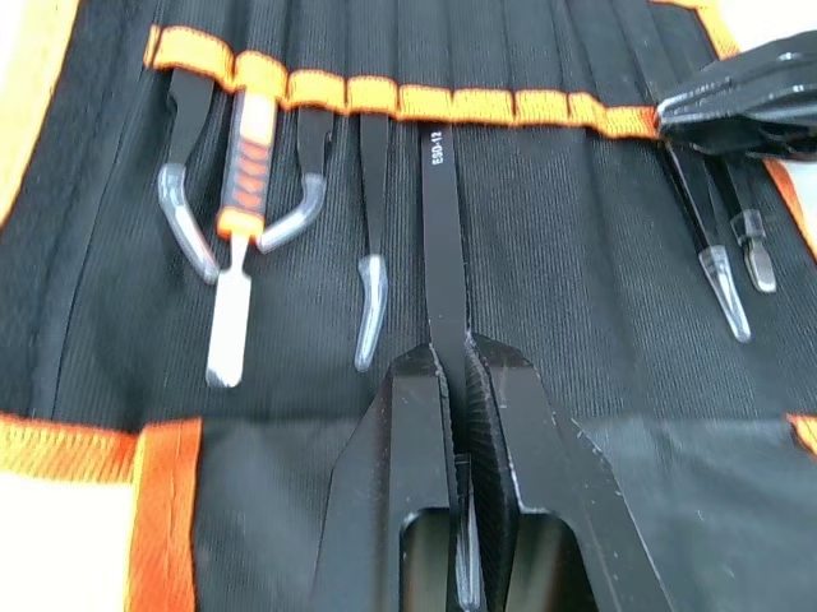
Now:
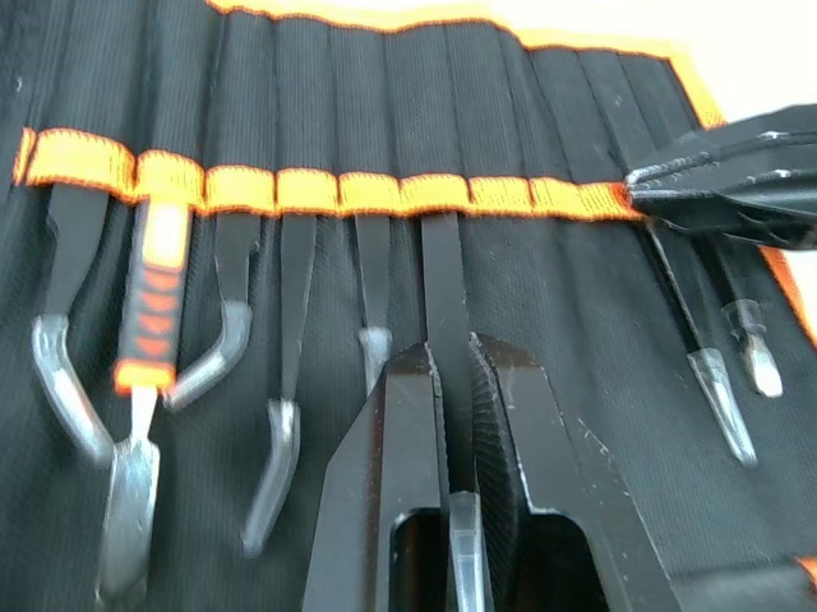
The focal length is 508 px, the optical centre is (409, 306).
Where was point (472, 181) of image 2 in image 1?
[518, 94]
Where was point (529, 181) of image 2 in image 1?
[567, 96]
